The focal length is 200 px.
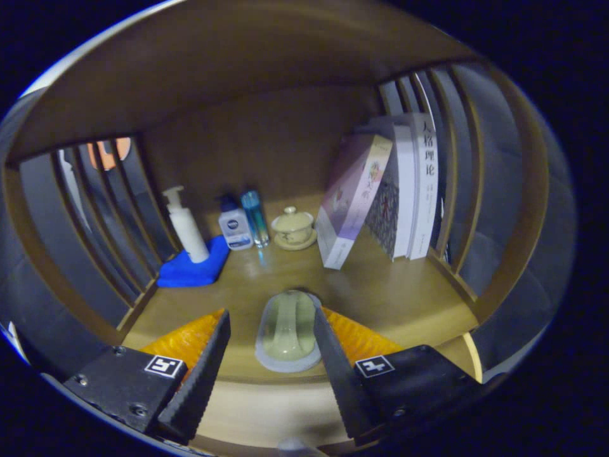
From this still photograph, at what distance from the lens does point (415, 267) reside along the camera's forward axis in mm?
296

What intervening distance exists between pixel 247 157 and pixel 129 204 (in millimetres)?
261

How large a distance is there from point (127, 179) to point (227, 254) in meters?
0.28

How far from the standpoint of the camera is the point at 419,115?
0.644 feet

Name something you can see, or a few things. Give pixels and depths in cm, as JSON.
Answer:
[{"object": "wooden countertop", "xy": [389, 292], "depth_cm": 26.2}]

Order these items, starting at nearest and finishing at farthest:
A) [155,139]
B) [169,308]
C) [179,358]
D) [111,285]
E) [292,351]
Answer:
1. [179,358]
2. [292,351]
3. [111,285]
4. [169,308]
5. [155,139]

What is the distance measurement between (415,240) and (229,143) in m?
0.39

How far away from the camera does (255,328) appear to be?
23.3 centimetres

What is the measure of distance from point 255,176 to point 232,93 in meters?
0.20

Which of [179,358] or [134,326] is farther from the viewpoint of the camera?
[134,326]

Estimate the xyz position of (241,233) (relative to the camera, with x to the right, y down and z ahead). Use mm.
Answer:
(-130, 11, 410)

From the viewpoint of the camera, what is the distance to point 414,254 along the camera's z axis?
0.31m

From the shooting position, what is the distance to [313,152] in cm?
37.6

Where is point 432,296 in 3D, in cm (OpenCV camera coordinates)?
(18.9, 10.7, 23.2)

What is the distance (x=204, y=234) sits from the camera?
445 millimetres

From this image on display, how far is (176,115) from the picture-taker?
0.946 ft

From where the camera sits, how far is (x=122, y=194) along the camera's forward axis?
0.26 metres

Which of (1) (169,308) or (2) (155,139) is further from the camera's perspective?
(2) (155,139)
